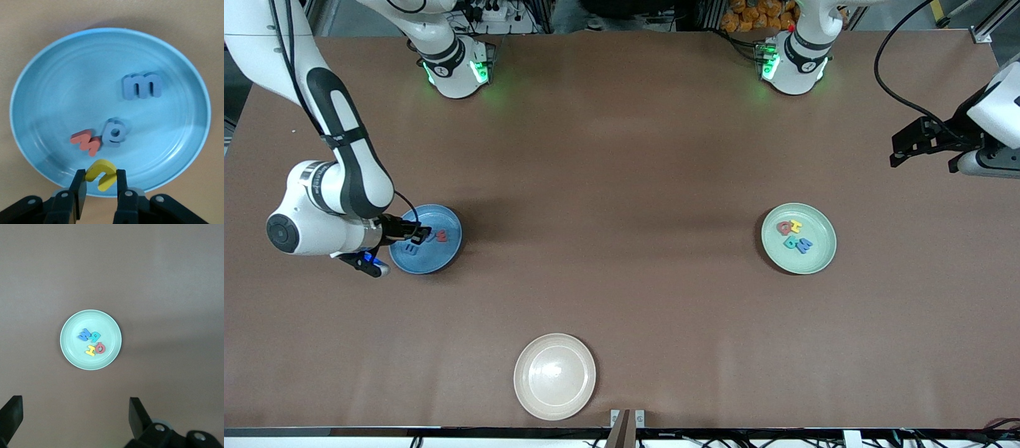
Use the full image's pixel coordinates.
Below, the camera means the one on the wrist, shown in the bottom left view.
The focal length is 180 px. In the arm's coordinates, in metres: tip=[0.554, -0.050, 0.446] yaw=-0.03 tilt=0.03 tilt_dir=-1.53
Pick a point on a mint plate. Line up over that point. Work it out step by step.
Mint plate: pixel (73, 357)
Where the gripper would land: (84, 341)
Error right in the image ≈ -0.040 m
Error up in the image ≈ -0.053 m
Image right, in the arm's axes = (cos(yaw), sin(yaw)) = (cos(-0.03), sin(-0.03)) = (1.000, -0.030)
Image up, in the arm's axes = (-sin(yaw), cos(yaw)) = (0.030, 1.000)
Move = error right × image right + error up × image up = -0.040 × (1.000, -0.030) + (-0.053) × (0.030, 1.000) = (-0.042, -0.052) m
New position = tip + move = (0.554, -0.050) + (-0.042, -0.052) = (0.512, -0.102) m
Length of the move = √((-0.042)² + (-0.052)²) = 0.067 m
Lined up to begin with (within 0.02 m)? 0.067 ≥ 0.02, so no
